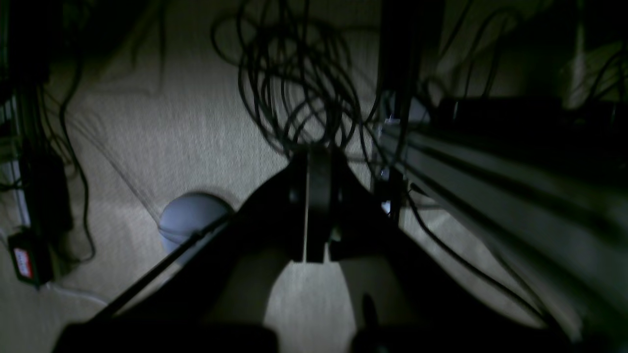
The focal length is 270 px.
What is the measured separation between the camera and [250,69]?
0.346 metres

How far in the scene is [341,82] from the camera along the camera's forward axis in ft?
1.118

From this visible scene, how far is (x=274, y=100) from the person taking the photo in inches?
13.95

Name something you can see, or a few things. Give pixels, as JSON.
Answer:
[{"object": "metal frame rail", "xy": [491, 196]}]

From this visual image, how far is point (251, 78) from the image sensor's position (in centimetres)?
34.9
